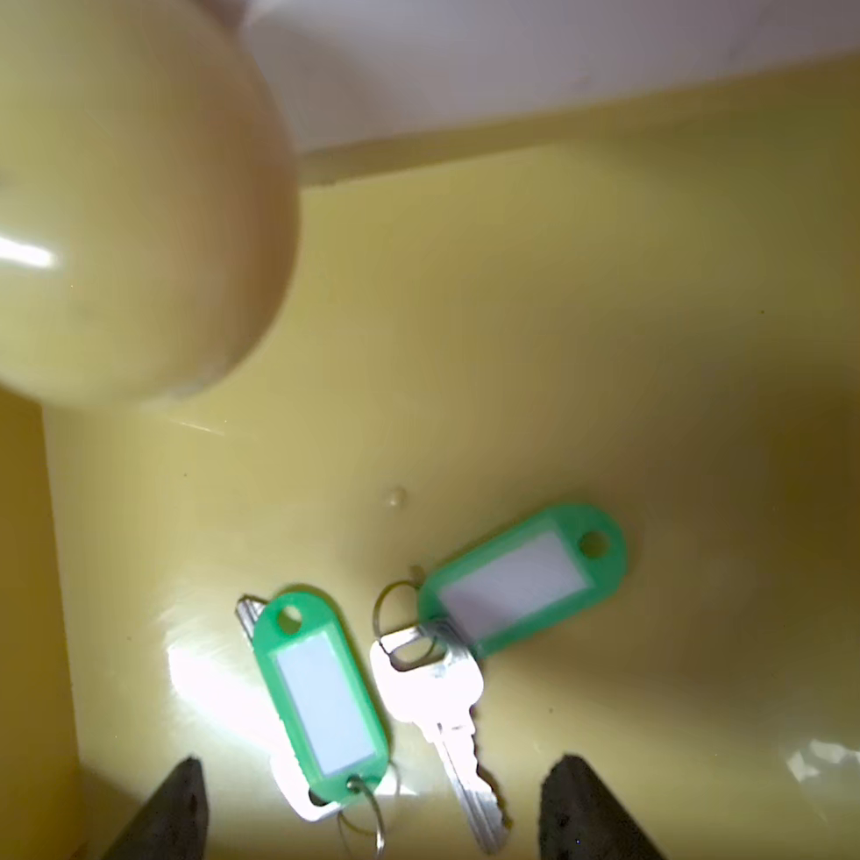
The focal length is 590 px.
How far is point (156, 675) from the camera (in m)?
0.154
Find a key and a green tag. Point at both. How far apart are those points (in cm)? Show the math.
Key: at (430, 696), depth ≈ 13.7 cm
Green tag: at (553, 565), depth ≈ 13.0 cm
Difference in the image plane ≈ 4.0 cm
Depth difference = 13.7 − 13.0 = 0.7 cm
Distance = √(difference in the image plane² + depth difference²) = √(4.0² + 0.7²) = 4.1 cm
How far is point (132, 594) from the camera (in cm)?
15.5
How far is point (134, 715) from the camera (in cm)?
15.6
